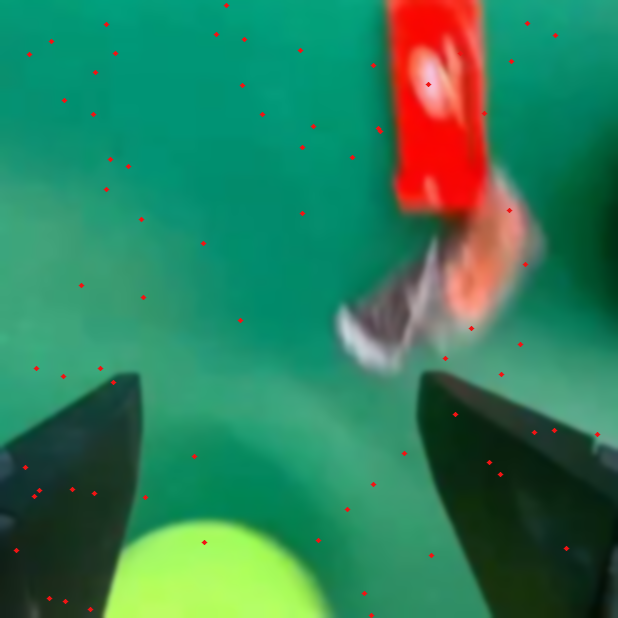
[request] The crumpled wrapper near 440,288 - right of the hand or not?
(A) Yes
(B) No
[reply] A
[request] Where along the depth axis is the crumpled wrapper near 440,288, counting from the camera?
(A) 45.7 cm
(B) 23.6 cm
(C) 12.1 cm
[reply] B
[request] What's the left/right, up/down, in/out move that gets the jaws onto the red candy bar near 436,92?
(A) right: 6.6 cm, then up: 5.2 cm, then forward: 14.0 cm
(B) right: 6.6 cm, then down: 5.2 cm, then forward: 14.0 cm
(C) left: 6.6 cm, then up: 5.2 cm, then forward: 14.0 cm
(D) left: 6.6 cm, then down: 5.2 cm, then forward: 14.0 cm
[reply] A
